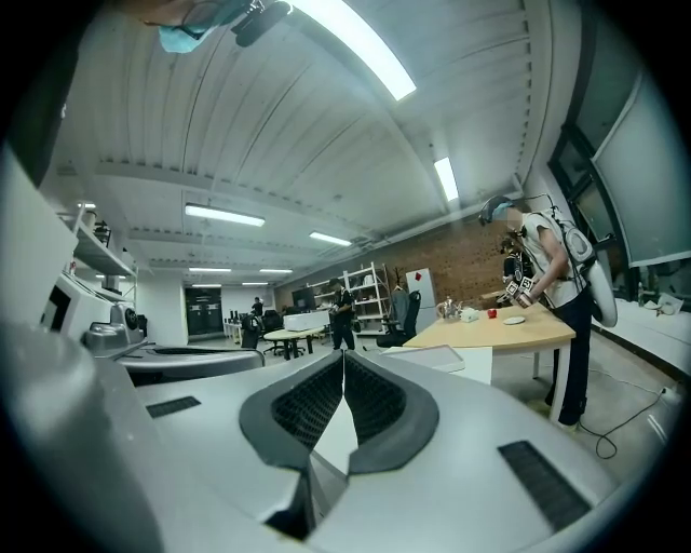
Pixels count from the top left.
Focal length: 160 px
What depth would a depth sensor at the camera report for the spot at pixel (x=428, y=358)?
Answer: around 0.68 meters
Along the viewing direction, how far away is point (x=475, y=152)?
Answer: around 1.73 meters
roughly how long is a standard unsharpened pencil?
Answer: a standard new pencil is about 19 cm long, or roughly 7.5 inches.
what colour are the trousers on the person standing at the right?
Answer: dark, black or navy
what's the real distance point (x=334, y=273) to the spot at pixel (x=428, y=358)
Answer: around 5.25 meters
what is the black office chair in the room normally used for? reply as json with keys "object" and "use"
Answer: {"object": "office chair", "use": "sitting on, usually at a desk or table"}
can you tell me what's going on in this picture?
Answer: it's a fisheye view past a gripper's jaws into a workshop-like room, where a person wearing a cap and a backpack-like device leans over a wooden table while other people stand further back.
